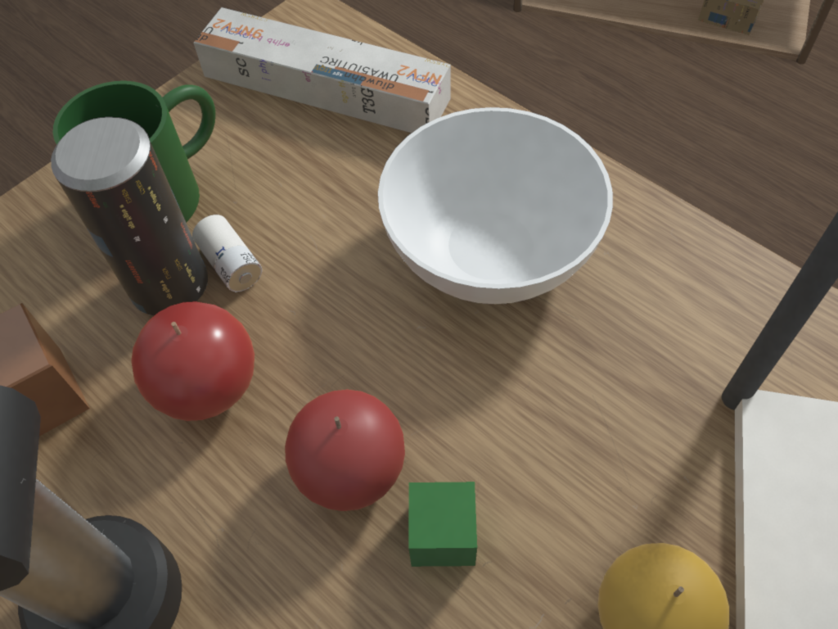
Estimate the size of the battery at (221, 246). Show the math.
Real size ≈ 5.5 cm
Opposite edges: (202, 220), (251, 286)
Size in the image = √((251 − 202)² + (286 − 220)²) = 82 px
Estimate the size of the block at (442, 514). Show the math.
Real size ≈ 4.5 cm
Opposite edges: (442, 482), (442, 565)
Size in the image = 565 − 482 = 83 px
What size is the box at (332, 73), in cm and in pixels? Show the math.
Real size ≈ 20.1 cm
Opposite edges: (195, 40), (447, 102)
Size in the image = √((447 − 195)² + (102 − 40)²) = 260 px
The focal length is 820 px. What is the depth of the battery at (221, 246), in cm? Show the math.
Depth = focal length × real size / size in the image = 820 × 5.5 / 82 = 55.0 cm
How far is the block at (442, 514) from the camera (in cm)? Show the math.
Depth = focal length × real size / size in the image = 820 × 4.5 / 83 = 44.5 cm
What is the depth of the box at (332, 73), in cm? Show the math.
Depth = focal length × real size / size in the image = 820 × 20.1 / 260 = 63.4 cm
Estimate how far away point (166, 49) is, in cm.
203.4
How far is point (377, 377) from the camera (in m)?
0.510
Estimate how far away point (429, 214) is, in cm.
56.2
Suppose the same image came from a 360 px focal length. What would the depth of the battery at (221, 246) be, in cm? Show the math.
Depth = focal length × real size / size in the image = 360 × 5.5 / 82 = 24.1 cm
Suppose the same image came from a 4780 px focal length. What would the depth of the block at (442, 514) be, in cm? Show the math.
Depth = focal length × real size / size in the image = 4780 × 4.5 / 83 = 259.2 cm
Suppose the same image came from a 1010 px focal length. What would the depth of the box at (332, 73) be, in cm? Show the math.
Depth = focal length × real size / size in the image = 1010 × 20.1 / 260 = 78.1 cm
